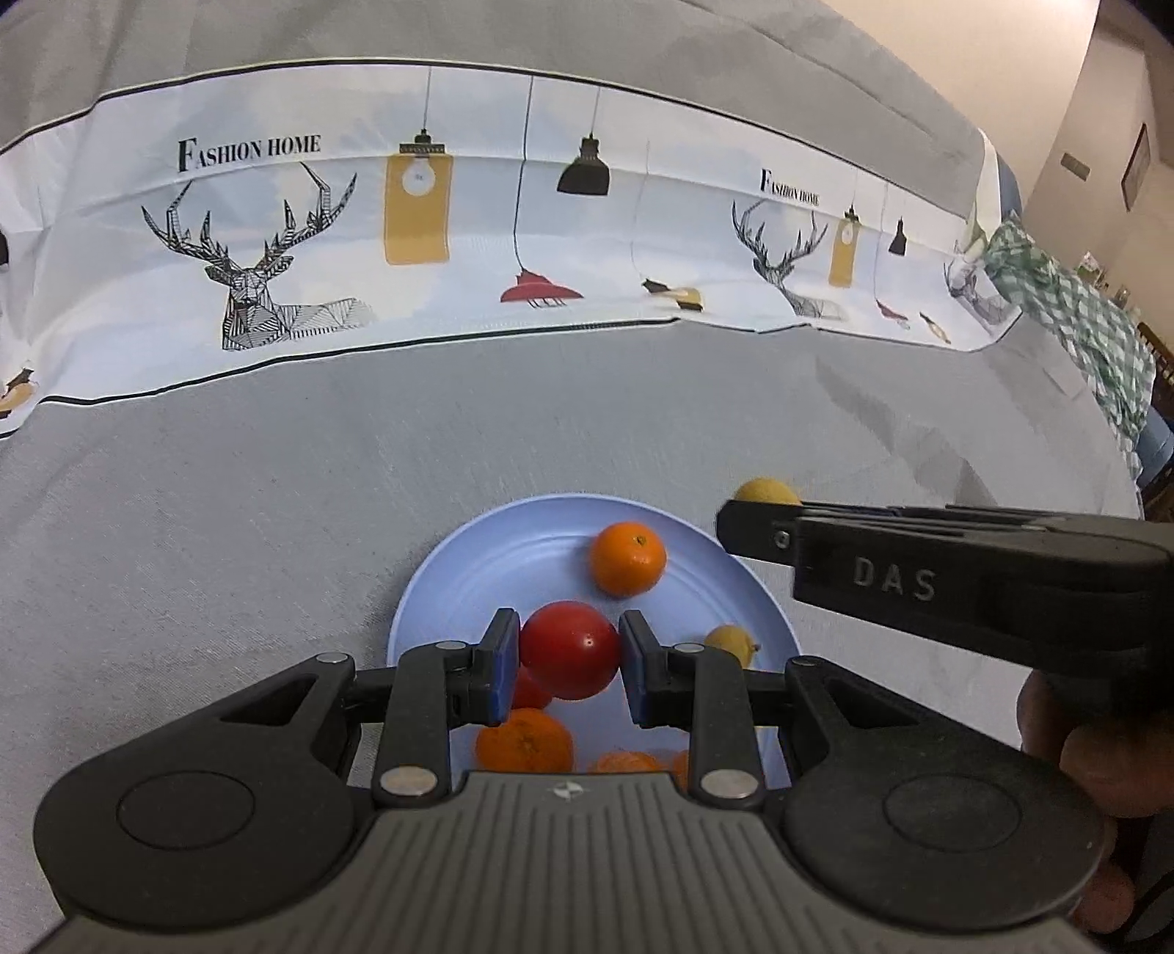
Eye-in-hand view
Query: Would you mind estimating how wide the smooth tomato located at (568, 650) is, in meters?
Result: ~0.03 m.
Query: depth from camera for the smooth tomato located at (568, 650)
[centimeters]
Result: ~14 cm.
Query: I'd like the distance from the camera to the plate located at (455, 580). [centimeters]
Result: ~26 cm.
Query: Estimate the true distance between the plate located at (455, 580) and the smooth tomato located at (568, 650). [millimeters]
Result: ~131 mm.
